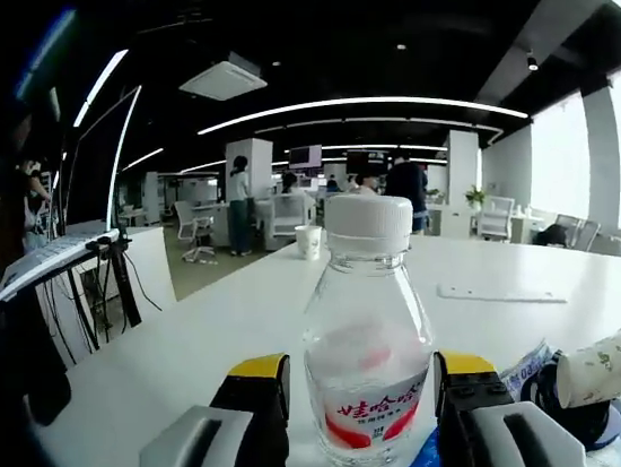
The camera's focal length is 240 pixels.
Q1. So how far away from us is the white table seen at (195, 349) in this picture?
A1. 10.0 inches

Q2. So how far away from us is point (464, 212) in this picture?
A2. 101.5 inches

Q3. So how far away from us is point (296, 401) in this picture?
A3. 7.0 inches

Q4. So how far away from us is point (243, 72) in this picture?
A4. 96.5 inches

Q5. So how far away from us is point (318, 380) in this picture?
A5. 3.3 inches

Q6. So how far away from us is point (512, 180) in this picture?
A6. 136.1 inches

